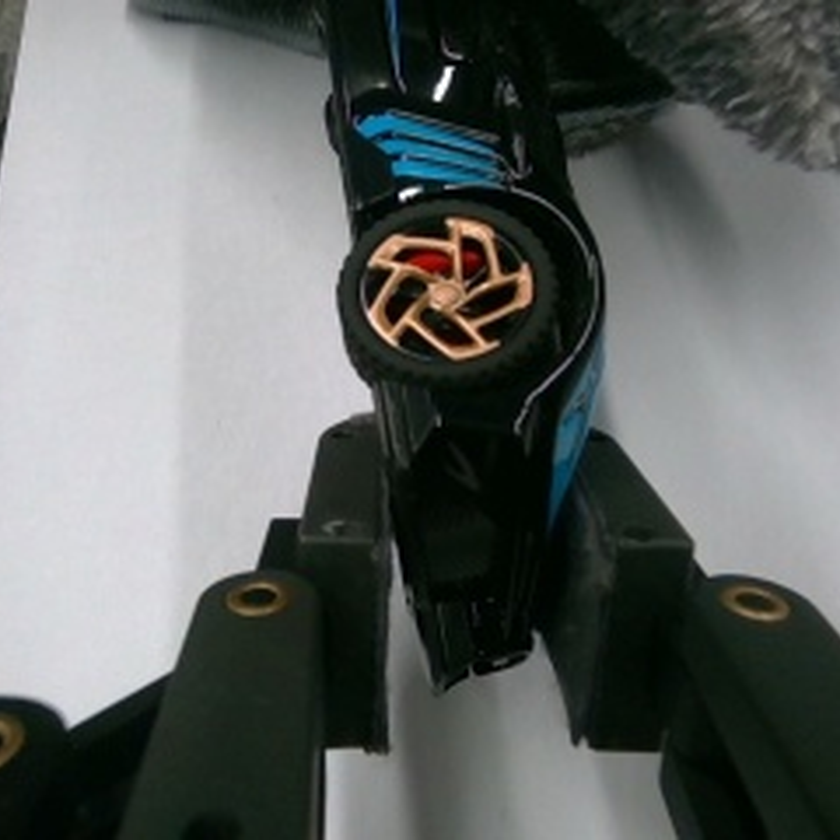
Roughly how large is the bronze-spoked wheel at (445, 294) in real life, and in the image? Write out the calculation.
Physical size ≈ 2.0 cm
Edge pixels: (341, 294), (554, 294)
Size in pixels = 554 - 341 = 213 px
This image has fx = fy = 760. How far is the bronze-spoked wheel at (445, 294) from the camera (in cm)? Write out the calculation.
Depth = focal length × physical size / size in pixels = 760 × 2.0 / 213 = 7.1 cm
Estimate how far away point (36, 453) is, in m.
0.148
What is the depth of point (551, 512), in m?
0.081
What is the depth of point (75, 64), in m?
0.203
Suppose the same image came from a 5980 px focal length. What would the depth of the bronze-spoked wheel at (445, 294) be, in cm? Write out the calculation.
Depth = focal length × physical size / size in pixels = 5980 × 2.0 / 213 = 56.2 cm
